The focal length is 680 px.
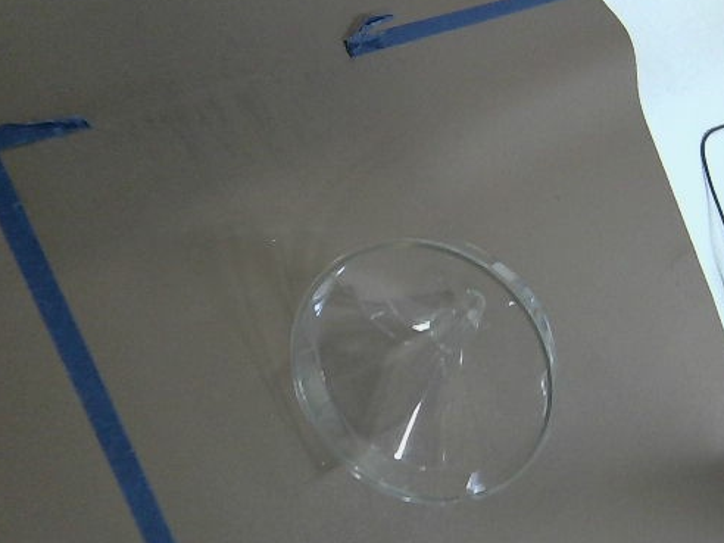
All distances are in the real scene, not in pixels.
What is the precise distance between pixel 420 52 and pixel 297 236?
0.13 meters

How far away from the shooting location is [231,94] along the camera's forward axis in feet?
1.02

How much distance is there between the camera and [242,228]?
0.31 meters

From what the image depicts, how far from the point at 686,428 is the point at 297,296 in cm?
29.1

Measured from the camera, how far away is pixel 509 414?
0.37 metres

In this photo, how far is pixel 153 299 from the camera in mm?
282

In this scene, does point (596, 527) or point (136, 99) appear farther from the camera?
point (596, 527)

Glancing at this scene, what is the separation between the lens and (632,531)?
1.325 ft

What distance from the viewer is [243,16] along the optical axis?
1.054 ft

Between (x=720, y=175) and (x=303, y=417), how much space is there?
59.0cm

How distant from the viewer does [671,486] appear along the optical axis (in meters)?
0.43

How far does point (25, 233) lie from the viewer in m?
0.26

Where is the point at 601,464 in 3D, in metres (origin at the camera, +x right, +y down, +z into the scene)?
(0.141, 0.114, 0.399)

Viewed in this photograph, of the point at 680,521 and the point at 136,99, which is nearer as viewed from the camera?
the point at 136,99

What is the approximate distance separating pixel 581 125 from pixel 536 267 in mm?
107

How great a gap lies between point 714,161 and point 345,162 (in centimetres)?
52.9

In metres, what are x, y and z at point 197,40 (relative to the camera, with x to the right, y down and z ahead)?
(-0.073, -0.103, 0.308)

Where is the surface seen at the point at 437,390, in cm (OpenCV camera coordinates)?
(3.9, 6.1, 34.6)

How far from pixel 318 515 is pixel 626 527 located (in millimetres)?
207

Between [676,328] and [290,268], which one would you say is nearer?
[290,268]

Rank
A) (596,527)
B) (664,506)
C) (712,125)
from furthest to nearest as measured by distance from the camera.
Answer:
1. (712,125)
2. (664,506)
3. (596,527)

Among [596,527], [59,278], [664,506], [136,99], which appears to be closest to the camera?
[59,278]

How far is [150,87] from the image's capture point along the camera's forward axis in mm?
294
